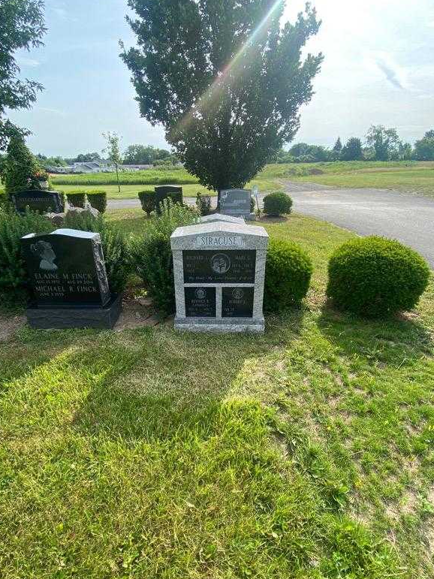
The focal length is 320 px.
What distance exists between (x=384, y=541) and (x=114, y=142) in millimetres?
51807

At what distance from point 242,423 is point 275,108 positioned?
622 inches

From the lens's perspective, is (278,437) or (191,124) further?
(191,124)

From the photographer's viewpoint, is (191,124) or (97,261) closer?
(97,261)

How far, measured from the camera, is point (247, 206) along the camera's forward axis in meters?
14.7

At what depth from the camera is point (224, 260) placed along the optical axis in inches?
184

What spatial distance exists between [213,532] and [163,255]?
13.0 ft

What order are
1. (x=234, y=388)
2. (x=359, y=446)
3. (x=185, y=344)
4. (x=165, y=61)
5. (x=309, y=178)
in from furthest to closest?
(x=309, y=178) > (x=165, y=61) > (x=185, y=344) > (x=234, y=388) > (x=359, y=446)

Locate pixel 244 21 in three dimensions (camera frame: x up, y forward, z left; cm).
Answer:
(1118, 1415, -113)

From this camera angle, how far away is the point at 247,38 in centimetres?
1446

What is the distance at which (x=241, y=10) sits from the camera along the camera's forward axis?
13.9 meters

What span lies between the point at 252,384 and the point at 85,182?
50.2 meters

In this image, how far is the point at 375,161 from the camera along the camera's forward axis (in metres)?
79.5

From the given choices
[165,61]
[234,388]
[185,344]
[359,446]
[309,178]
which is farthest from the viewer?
[309,178]

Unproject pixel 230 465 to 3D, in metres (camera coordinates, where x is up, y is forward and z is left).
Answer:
(-1.47, 2.60, -0.11)

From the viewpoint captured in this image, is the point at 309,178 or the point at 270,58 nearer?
the point at 270,58

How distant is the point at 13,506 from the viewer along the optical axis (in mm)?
2234

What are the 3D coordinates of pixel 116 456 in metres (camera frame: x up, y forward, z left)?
(-1.42, 2.63, 0.85)

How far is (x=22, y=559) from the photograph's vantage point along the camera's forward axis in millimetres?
1935

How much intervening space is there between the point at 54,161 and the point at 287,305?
73591 mm

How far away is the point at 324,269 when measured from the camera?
7.65 metres

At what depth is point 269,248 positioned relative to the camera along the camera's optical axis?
5327mm

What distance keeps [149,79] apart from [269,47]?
5535mm
